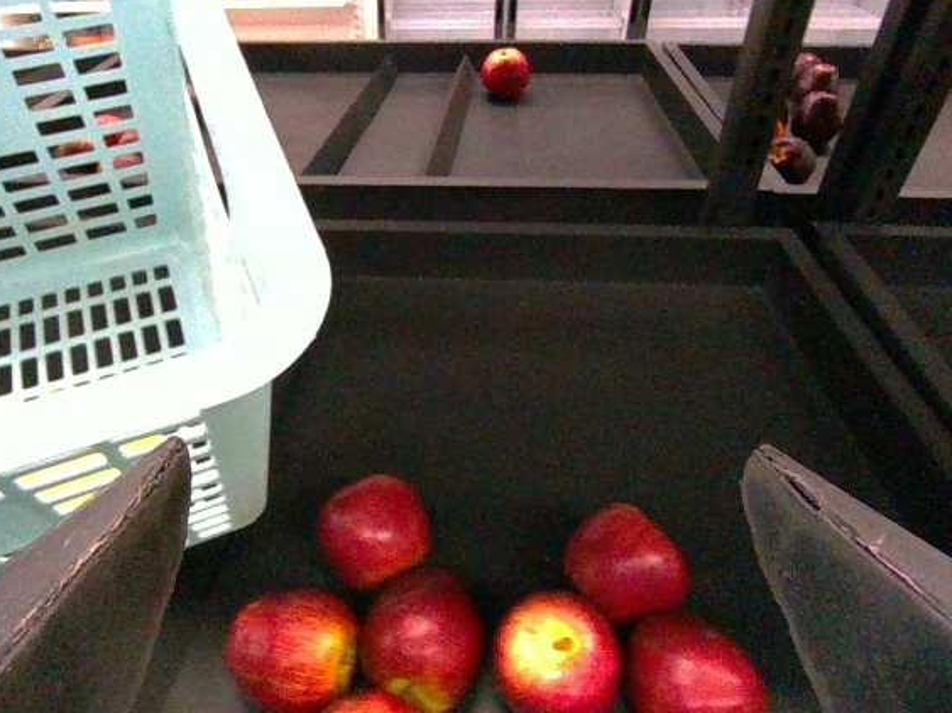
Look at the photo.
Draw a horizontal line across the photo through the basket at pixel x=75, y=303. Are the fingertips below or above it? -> below
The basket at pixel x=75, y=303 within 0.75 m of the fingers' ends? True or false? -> true
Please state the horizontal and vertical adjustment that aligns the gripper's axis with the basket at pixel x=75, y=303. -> left 0.212 m, then down 0.126 m
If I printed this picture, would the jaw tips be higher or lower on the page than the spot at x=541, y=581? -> higher
